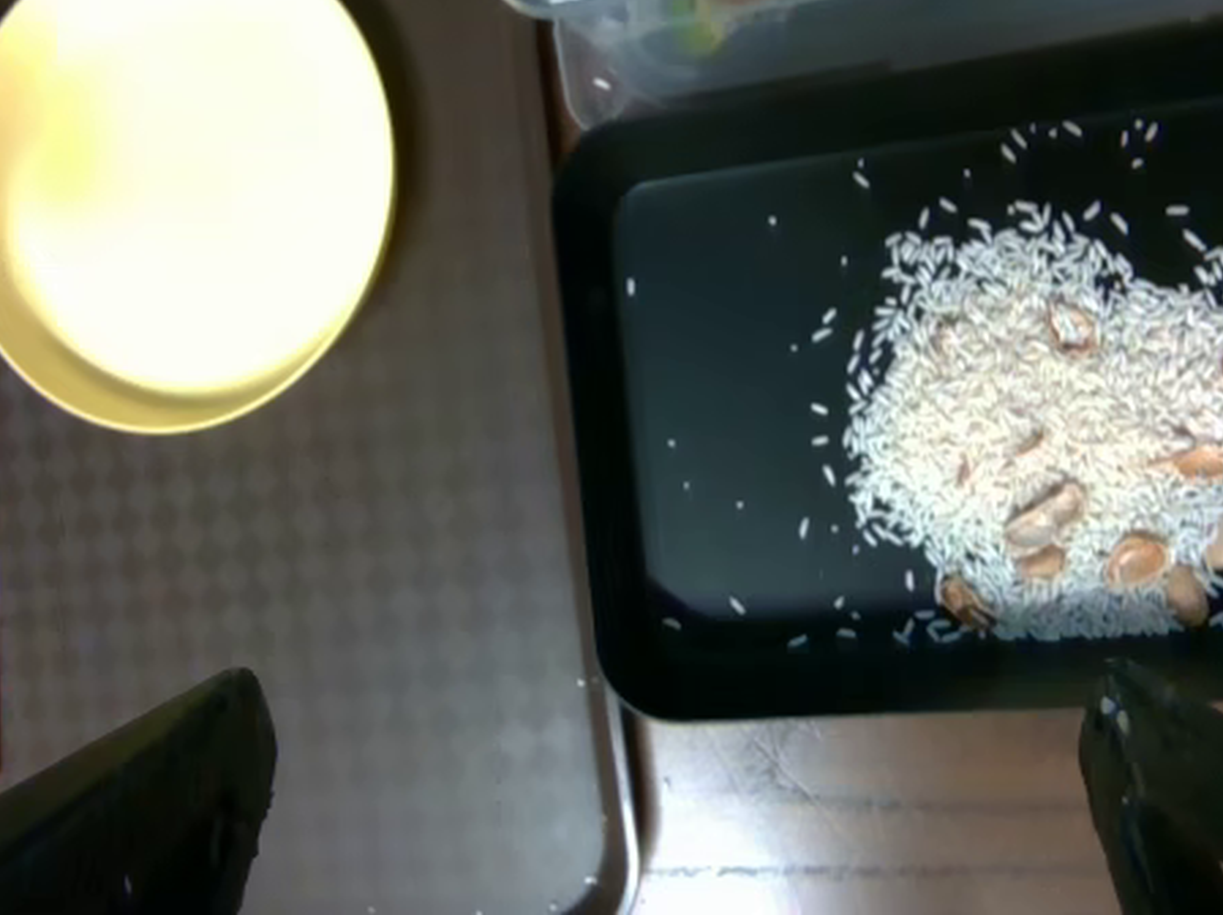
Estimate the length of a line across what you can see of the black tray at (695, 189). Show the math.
Physical size ≈ 19.0 cm
Edges: (1043, 53), (1071, 700)
Size in the image = √((1071 - 1043)² + (700 - 53)²) = 648 px
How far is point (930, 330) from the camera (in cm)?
28.8
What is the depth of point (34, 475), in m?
0.35
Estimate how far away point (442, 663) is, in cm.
32.3
